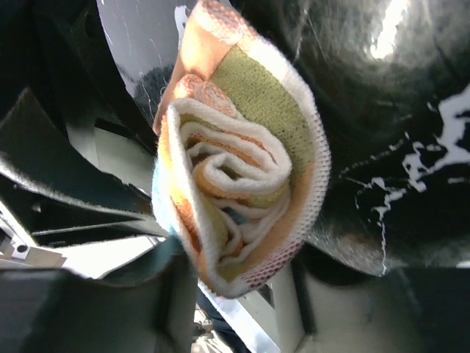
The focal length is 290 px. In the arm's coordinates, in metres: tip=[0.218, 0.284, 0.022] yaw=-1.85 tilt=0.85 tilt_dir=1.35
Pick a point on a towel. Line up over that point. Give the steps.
Towel: pixel (242, 173)
Where the gripper would land: (257, 199)
Error right in the image ≈ 0.015 m, ignoring height (the point only appears left of the landing spot because of the viewpoint)
Error up in the image ≈ 0.056 m
Image right, in the arm's axes = (cos(yaw), sin(yaw)) = (cos(-1.85), sin(-1.85)) = (-0.276, -0.961)
Image up, in the arm's axes = (-sin(yaw), cos(yaw)) = (0.961, -0.276)
Move = error right × image right + error up × image up = 0.015 × (-0.276, -0.961) + 0.056 × (0.961, -0.276) = (0.050, -0.030) m
New position = tip + move = (0.218, 0.284) + (0.050, -0.030) = (0.268, 0.254) m
Length of the move = √(0.050² + (-0.030)²) = 0.058 m
Lined up before moving (within 0.02 m)? 0.058 ≥ 0.02, so no
